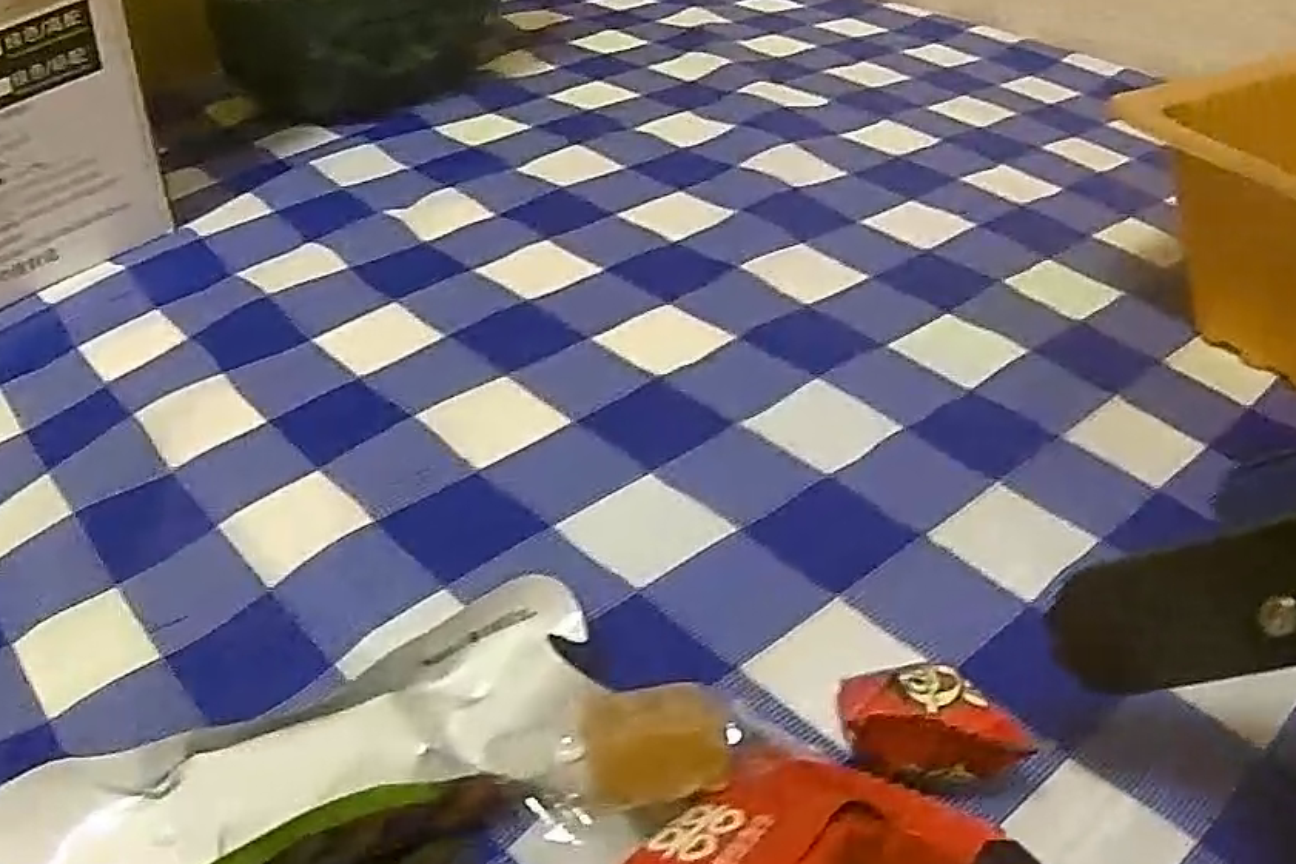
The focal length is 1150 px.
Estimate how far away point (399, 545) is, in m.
0.234
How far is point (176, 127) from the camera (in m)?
0.419
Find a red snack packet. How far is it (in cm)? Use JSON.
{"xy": [917, 721], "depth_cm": 17.9}
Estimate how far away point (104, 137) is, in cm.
31.3
